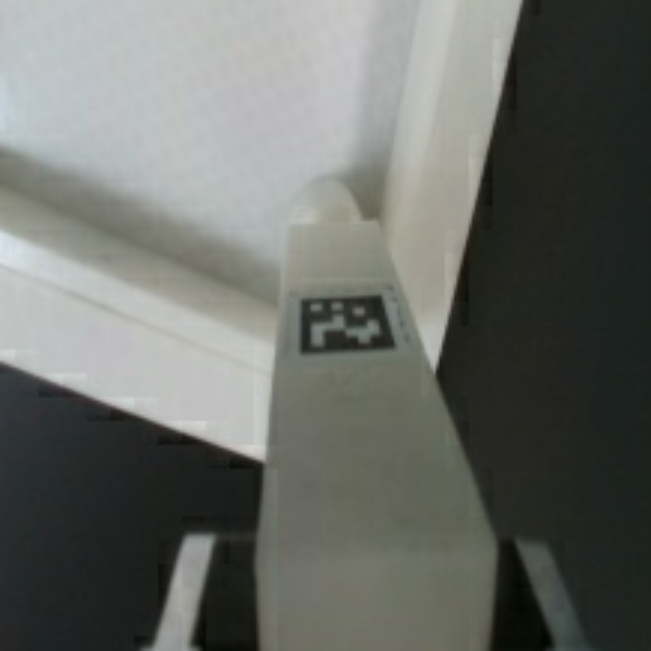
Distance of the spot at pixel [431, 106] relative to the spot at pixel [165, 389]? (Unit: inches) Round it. 4 inches
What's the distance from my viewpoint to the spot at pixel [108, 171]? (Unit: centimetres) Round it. 18 centimetres
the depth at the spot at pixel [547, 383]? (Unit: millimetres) 218 millimetres
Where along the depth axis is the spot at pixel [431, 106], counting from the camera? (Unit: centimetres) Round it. 16 centimetres
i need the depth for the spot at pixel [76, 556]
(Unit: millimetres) 217 millimetres
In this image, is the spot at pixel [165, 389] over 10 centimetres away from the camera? yes
